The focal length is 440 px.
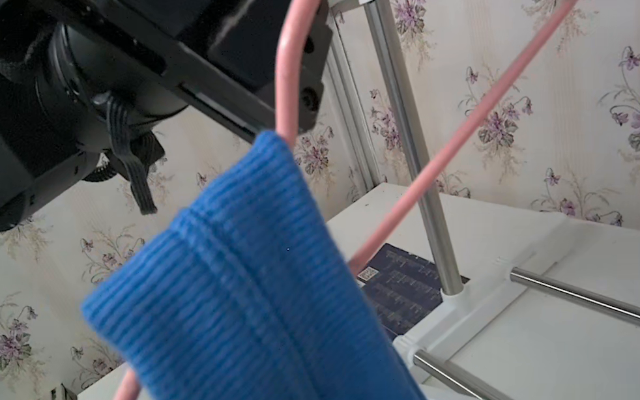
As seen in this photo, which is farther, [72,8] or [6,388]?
[6,388]

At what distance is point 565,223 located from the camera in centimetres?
59.4

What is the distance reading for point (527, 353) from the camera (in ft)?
1.588

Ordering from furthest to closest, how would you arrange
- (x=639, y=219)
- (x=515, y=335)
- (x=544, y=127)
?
(x=544, y=127) → (x=639, y=219) → (x=515, y=335)

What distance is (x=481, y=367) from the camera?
1.604 ft

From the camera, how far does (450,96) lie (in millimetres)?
777

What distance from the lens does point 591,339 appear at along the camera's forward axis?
1.567 feet

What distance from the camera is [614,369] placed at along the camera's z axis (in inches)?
17.35

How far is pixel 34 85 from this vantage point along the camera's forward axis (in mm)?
192

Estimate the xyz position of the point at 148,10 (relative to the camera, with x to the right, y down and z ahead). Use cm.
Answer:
(-4.2, -4.3, 10.4)

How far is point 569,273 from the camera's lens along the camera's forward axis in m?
0.568

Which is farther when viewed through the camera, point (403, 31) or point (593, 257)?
point (403, 31)

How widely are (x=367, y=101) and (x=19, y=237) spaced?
698 millimetres

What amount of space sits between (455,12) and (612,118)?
25.5cm

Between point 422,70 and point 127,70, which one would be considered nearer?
point 127,70

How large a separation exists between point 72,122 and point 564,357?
0.484m

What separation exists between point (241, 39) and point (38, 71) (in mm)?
132

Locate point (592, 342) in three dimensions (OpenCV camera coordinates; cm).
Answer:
(26.8, 13.4, 47.3)

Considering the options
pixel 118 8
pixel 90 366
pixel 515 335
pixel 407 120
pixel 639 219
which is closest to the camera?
pixel 118 8

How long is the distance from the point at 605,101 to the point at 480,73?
0.570 ft

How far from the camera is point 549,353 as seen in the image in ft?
1.562

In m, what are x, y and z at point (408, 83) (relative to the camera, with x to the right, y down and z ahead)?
(0.079, -0.101, 0.428)

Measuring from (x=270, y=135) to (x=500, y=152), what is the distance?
28.88 inches
